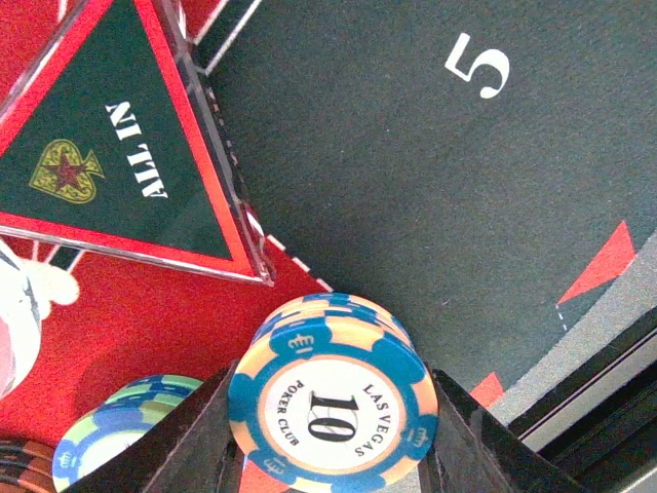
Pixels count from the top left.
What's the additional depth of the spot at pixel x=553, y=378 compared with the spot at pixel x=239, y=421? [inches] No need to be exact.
1
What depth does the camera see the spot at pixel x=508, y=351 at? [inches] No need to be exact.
4
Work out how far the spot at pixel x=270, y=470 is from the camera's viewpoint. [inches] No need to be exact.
3
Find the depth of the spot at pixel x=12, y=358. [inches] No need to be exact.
4
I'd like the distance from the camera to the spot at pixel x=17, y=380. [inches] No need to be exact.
4
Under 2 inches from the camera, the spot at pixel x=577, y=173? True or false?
false
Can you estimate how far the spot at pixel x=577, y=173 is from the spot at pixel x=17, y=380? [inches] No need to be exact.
6
